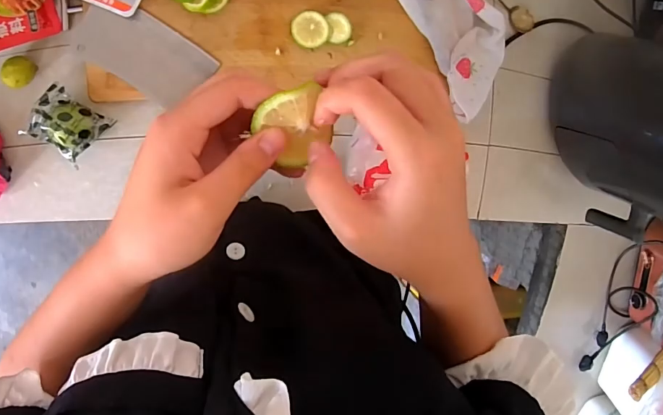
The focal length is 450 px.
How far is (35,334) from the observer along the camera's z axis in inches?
9.56

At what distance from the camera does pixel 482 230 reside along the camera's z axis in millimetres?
1030

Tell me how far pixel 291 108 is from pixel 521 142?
55.5cm

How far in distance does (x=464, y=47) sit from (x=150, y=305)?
50.5 cm

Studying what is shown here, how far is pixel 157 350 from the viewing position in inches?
8.79

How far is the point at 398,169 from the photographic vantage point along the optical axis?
0.659 ft

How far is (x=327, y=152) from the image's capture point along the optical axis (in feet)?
0.73

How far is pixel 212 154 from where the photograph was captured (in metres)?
0.24

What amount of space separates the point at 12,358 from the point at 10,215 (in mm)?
358

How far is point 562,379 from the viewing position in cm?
31.5

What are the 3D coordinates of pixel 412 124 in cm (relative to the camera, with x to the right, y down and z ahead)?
(3.7, -3.6, 19.3)

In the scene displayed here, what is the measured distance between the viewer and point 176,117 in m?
0.20

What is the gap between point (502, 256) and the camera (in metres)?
0.96

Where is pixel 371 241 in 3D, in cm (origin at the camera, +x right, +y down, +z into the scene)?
(2.0, 1.6, 21.5)

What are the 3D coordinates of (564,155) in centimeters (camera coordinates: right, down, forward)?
(39.3, -9.3, 66.1)
